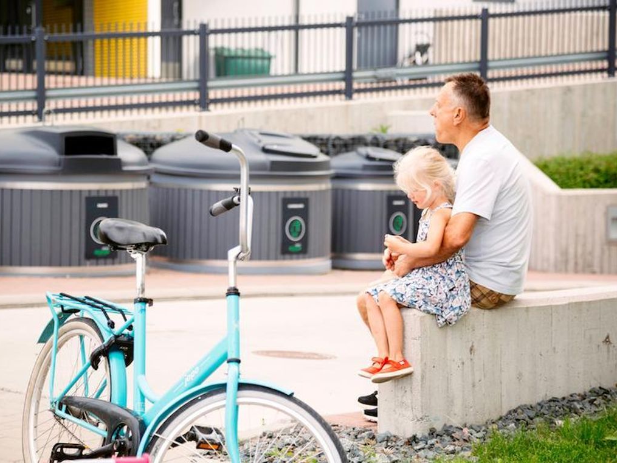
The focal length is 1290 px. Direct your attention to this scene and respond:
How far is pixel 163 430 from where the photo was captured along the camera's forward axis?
4.17 m

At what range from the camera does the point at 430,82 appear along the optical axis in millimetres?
19931

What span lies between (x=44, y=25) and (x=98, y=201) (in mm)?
18575

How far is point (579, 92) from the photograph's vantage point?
20271mm

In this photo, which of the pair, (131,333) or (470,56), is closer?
(131,333)

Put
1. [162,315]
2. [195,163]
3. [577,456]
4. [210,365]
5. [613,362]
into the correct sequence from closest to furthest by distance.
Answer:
[210,365]
[577,456]
[613,362]
[162,315]
[195,163]

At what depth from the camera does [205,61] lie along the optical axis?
17649mm

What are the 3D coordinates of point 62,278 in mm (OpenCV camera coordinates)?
(-2259, 436, 11848)

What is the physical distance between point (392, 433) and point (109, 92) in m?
11.9

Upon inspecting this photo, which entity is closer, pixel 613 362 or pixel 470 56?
pixel 613 362

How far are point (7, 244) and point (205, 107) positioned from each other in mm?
6372

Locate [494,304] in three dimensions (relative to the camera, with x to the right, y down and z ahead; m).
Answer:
(0.87, 0.34, 6.04)

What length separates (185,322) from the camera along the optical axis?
9745mm

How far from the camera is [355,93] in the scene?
63.4ft

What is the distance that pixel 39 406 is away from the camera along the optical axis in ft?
17.1

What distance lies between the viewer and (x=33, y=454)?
5.17 meters

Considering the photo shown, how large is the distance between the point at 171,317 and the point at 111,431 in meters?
5.40

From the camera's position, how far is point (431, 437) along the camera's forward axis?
5788 millimetres

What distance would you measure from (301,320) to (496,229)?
437cm

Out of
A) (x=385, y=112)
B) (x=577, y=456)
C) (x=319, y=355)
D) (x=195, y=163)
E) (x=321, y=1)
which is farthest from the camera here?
(x=321, y=1)

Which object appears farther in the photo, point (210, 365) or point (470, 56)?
point (470, 56)

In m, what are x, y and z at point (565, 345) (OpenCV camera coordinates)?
(1.32, 0.59, 6.63)

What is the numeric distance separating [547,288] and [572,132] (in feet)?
26.7
